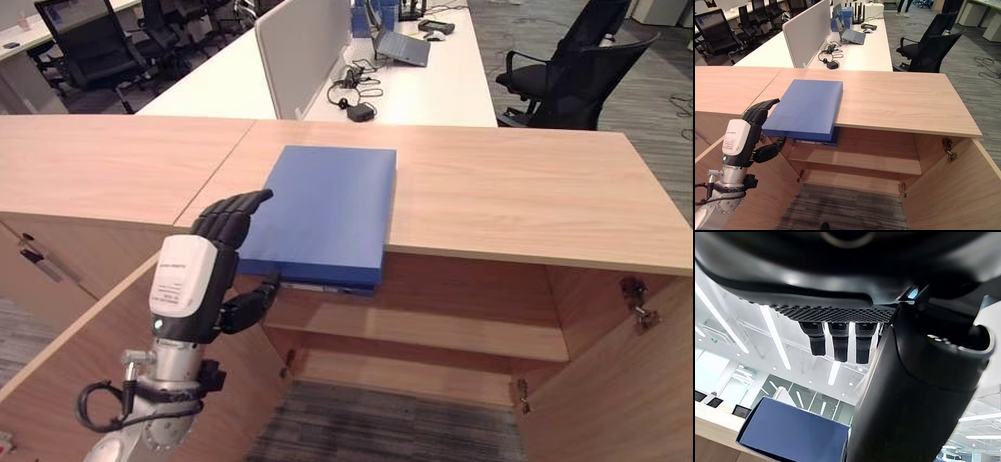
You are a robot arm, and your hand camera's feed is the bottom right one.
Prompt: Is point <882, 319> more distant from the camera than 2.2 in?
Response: Yes.

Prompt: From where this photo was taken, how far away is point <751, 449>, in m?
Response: 0.137

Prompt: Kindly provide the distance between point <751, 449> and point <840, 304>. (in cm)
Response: 13.6

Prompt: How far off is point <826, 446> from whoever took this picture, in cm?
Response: 14.3

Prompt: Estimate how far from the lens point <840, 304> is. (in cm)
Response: 6.3

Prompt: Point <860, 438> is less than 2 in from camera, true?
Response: No.

